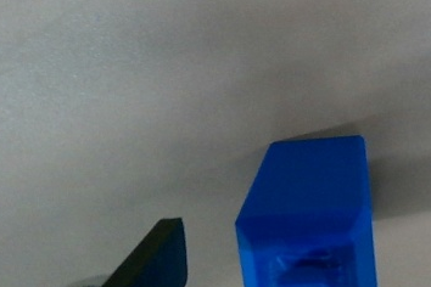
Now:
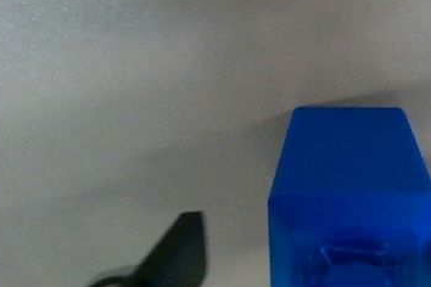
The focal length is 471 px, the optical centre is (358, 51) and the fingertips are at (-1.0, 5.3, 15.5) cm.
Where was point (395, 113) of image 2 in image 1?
[353, 141]
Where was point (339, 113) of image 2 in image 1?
[306, 145]
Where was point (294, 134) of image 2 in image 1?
[266, 165]
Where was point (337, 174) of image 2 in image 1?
[292, 196]
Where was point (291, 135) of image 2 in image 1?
[264, 166]
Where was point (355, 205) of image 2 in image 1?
[303, 220]
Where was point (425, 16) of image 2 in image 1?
[379, 54]
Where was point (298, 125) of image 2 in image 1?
[271, 158]
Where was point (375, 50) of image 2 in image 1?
[334, 88]
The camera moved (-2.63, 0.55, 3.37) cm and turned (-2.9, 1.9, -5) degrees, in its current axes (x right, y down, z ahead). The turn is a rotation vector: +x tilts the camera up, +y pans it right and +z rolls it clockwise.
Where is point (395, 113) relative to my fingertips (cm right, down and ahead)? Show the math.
Same point in image 1: (353, 141)
Lens distortion: small
Corrected for the turn = (353, 141) rotated by (2.9, -1.9, 5) degrees = (331, 115)
Disparity in x = 331 - 395 = -64 px
Pixels from centre = 331 - 358 = -27 px
Depth = (focal length * move right - pixels from centre * move ahead) / disparity = (471 * (-2.63) - (-27) * 3.37) / (-64) = (-1238.73 - (-90.99)) / (-64) = -1147.74 / (-64) = 17.9 cm
Right of the camera = (x - centre x) * depth / focal length = (395 - 358) * 17.9 / 471 = 1.4 cm
Down from the camera = (y - centre y) * depth / focal length = (113 - 51) * 17.9 / 471 = 2.4 cm
Offset = (right, down, depth) - fingertips = (1.4, 2.4, 17.9) - (-1.0, 5.3, 15.5) = (2.4, -2.9, 2.4) cm
Would closing now pinch that exact spot? no
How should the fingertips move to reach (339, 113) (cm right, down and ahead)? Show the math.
Same point in image 1: (306, 145)
Lens distortion: small
Corrected for the turn = (306, 145) rotated by (2.9, -1.9, 5) degrees = (284, 115)
Disparity in x = 284 - 339 = -55 px
Pixels from centre = 284 - 358 = -74 px
Depth = (focal length * move right - pixels from centre * move ahead) / disparity = (471 * (-2.63) - (-74) * 3.37) / (-55) = (-1238.73 - (-249.38)) / (-55) = -989.35 / (-55) = 18.0 cm
Right of the camera = (x - centre x) * depth / focal length = (339 - 358) * 18.0 / 471 = -0.7 cm
Down from the camera = (y - centre y) * depth / focal length = (113 - 51) * 18.0 / 471 = 2.4 cm
Offset = (right, down, depth) - fingertips = (-0.7, 2.4, 18.0) - (-1.0, 5.3, 15.5) = (0.3, -2.9, 2.5) cm
Would closing now pinch that exact spot? no
